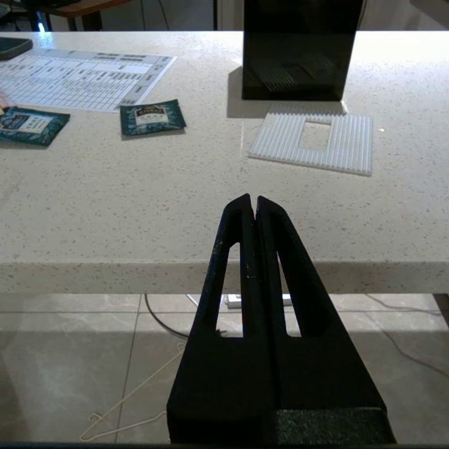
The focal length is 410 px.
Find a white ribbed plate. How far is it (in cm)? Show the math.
Location: (345, 158)
Edges: (259, 130), (372, 146)
Span in the image = sqrt((372 - 259)**2 + (146 - 130)**2) = 114 px
Actual span ~ 12.3 cm
Depth = focal length * actual span / span in the image = 410 * 12.3 / 114 = 44.2 cm
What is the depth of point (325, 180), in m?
0.397
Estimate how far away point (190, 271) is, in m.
0.308
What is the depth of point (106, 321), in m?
1.282
